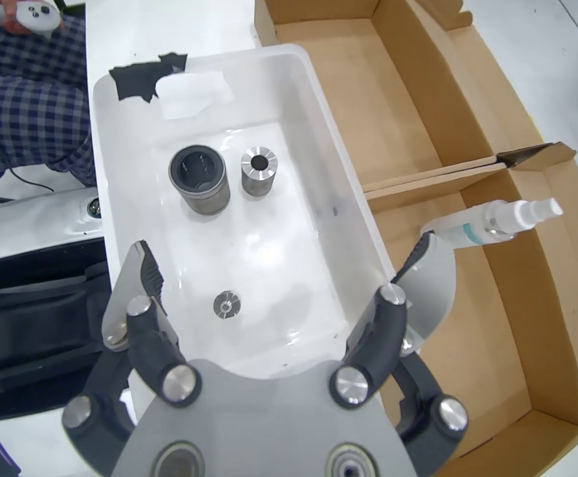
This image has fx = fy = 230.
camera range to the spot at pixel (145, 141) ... 25.5 cm
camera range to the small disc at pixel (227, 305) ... 20.4 cm
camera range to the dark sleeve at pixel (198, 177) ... 23.7 cm
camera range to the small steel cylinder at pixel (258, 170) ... 24.6 cm
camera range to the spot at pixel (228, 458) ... 4.7 cm
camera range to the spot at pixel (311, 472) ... 4.6 cm
